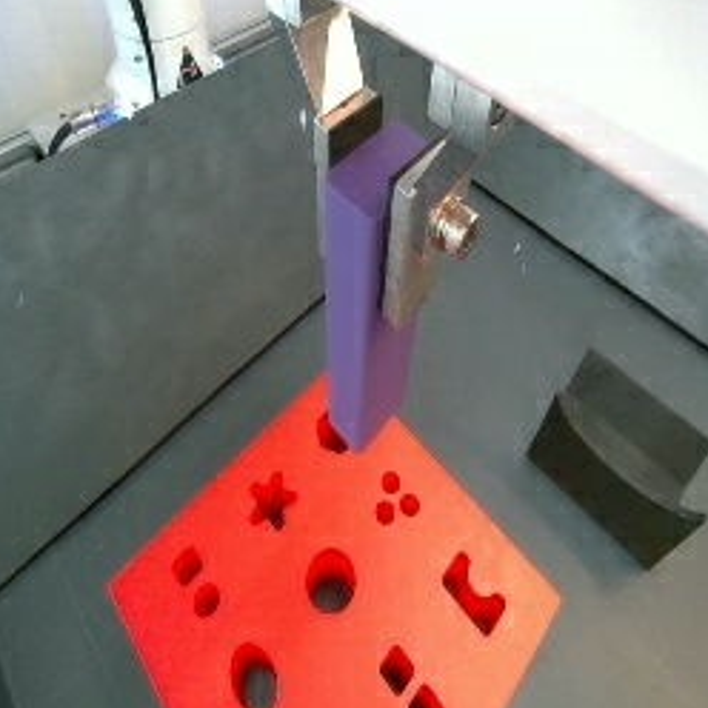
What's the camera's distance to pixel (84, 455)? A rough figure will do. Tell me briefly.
It's about 38 centimeters away.

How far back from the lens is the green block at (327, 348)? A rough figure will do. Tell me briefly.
I can't find the green block in this picture.

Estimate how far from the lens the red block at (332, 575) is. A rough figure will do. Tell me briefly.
Roughly 35 centimeters from the viewpoint.

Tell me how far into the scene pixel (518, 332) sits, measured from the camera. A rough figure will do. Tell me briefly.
50 centimeters from the camera.

